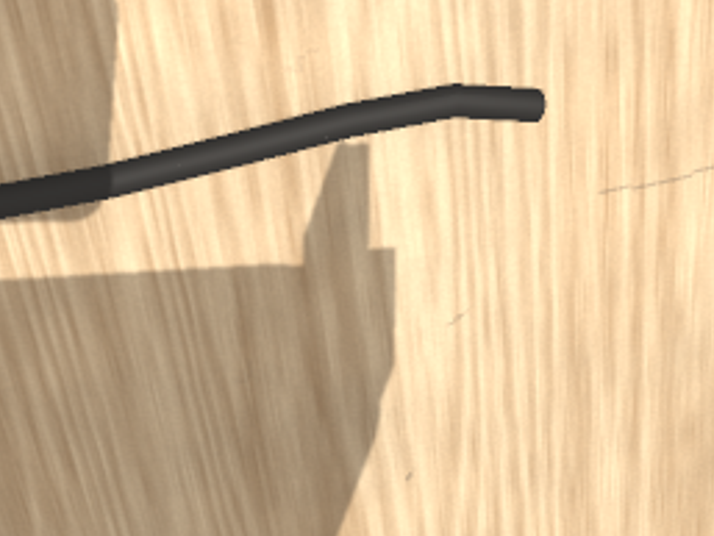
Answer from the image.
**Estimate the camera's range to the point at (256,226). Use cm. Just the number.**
23.4

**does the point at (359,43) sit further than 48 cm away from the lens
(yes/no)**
no

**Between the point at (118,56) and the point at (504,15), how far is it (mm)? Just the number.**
61

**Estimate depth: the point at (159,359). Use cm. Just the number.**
24.6

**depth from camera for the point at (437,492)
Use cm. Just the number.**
28.2

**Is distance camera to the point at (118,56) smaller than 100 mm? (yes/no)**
no

